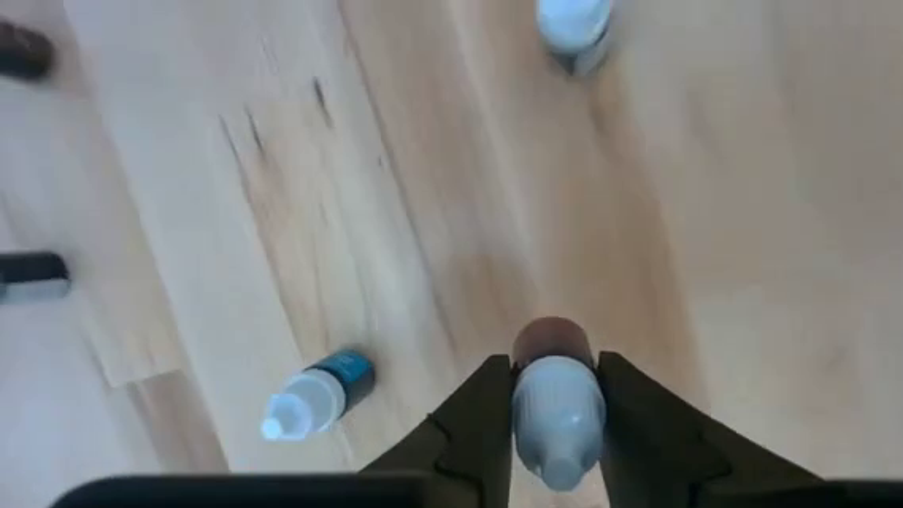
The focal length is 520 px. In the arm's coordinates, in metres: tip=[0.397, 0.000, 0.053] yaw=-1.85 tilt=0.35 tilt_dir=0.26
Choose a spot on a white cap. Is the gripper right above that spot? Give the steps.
White cap: at (308, 405)
Going straight down, the gripper lands at: (559, 380)
Offset right in the image: about -0.071 m
Offset up in the image: about -0.013 m
Image right, in the arm's axes = (cos(yaw), sin(yaw)) = (cos(-1.85), sin(-1.85)) = (-0.276, -0.961)
Image up, in the arm's axes = (-sin(yaw), cos(yaw)) = (0.961, -0.276)
Move = offset right * image right + offset up * image up = -0.071 * (-0.276, -0.961) + (-0.013) * (0.961, -0.276) = (0.007, 0.072) m
Goal = tip + move = (0.397, 0.000) + (0.007, 0.072) = (0.404, 0.072) m
Distance to move = sqrt(0.007^2 + 0.072^2) = 0.072 m
Lined up (within 0.02 m)? 0.072 >= 0.02, so no
